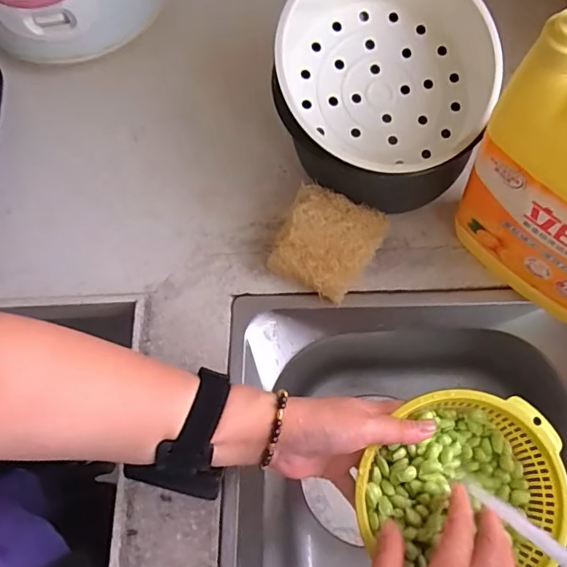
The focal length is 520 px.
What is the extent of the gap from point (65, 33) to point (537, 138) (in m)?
0.501

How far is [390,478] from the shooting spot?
379mm

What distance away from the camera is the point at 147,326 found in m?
0.545

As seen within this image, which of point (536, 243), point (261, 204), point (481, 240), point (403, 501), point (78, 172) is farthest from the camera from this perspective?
point (78, 172)

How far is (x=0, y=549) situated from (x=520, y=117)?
1.608ft

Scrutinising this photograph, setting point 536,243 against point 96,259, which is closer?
point 536,243

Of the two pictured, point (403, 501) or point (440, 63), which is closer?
point (403, 501)

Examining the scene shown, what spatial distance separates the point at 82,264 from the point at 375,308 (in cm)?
30.4

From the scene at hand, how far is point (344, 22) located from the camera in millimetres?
515

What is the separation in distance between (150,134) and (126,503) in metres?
0.411

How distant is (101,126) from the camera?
66.7cm

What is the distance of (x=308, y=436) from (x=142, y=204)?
358 mm

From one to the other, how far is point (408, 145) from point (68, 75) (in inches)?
16.91

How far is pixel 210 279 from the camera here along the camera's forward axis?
1.813ft

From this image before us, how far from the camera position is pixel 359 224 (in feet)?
1.616

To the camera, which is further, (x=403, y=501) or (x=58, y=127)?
(x=58, y=127)

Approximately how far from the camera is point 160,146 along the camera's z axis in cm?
65.3

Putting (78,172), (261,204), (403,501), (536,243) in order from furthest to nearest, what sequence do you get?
1. (78,172)
2. (261,204)
3. (536,243)
4. (403,501)

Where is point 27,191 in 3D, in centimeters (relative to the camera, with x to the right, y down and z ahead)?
(-27.0, -9.6, 63.4)

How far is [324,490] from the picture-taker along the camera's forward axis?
2.035 ft

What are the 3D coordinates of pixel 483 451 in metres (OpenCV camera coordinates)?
(0.167, 0.140, 0.399)

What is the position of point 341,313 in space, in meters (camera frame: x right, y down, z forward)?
(0.063, 0.033, 0.530)

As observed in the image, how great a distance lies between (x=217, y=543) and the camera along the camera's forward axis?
0.457 m
